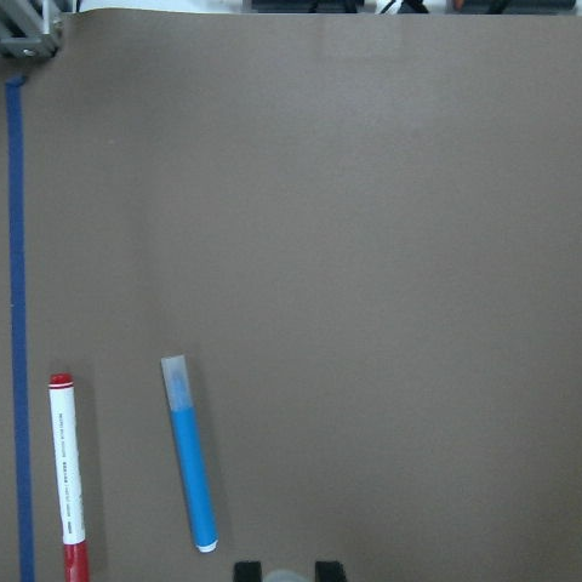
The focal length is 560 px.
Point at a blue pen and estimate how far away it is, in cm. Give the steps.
Position in the image: (175, 372)
Opposite edges: (172, 356), (207, 551)
Apparent size = √((207 − 172)² + (551 − 356)²) = 198 px
Real size ≈ 12.9 cm
Depth = focal length × real size ÷ apparent size = 560 × 12.9 ÷ 198 = 36.5 cm
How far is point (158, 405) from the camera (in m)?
0.38
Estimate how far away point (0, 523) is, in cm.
38.1
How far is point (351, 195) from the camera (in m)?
0.38
